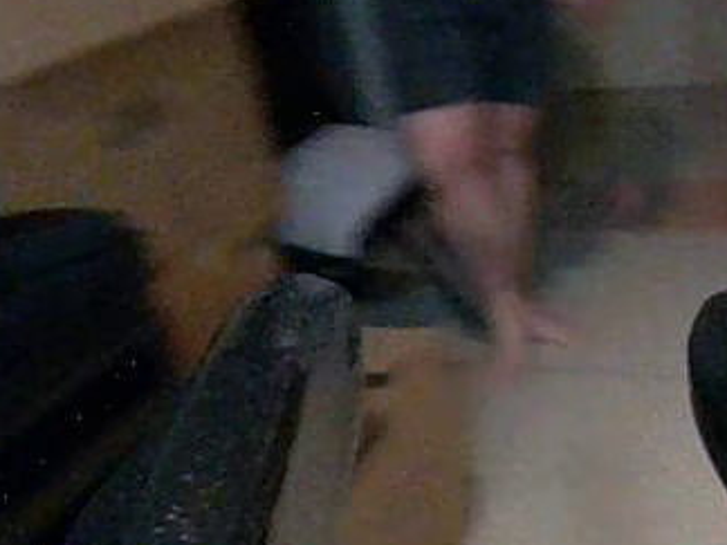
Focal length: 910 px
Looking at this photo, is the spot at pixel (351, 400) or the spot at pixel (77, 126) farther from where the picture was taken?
spot at pixel (77, 126)

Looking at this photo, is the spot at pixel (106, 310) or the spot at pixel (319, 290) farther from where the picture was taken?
spot at pixel (106, 310)

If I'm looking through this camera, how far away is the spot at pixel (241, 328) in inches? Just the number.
3.3

